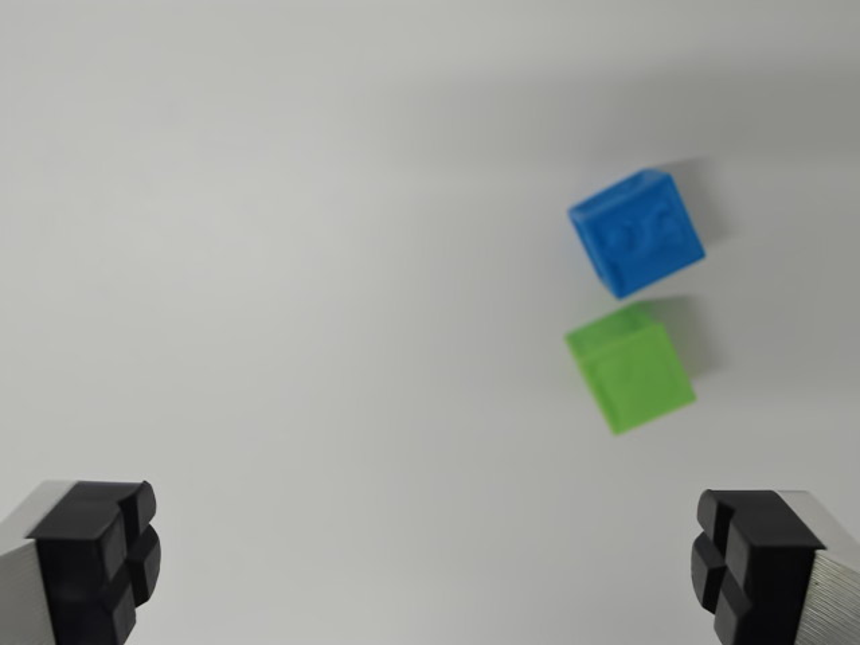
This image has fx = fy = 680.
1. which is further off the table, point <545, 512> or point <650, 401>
Point <650, 401>.
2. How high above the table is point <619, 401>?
~4.9 cm.
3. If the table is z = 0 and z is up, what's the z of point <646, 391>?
~4.9 cm.
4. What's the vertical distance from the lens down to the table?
~44.2 cm.
